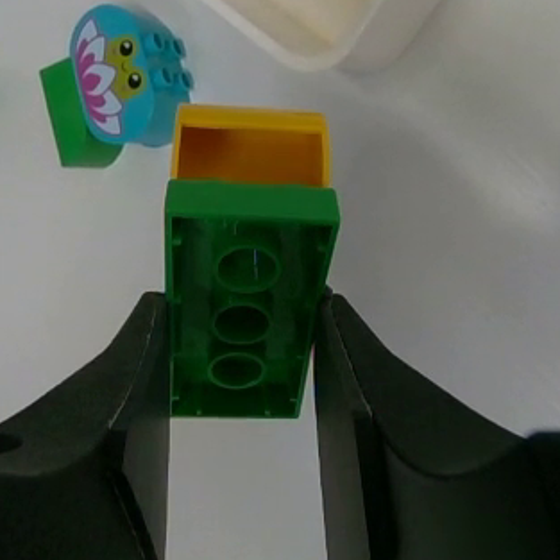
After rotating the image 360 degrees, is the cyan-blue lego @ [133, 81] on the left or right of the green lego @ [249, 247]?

left

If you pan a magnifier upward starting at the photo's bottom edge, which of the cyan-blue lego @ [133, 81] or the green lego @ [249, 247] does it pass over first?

the green lego

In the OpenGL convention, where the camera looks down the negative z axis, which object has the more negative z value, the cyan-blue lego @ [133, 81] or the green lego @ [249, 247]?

the cyan-blue lego

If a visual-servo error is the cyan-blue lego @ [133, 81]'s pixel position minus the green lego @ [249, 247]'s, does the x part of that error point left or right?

left

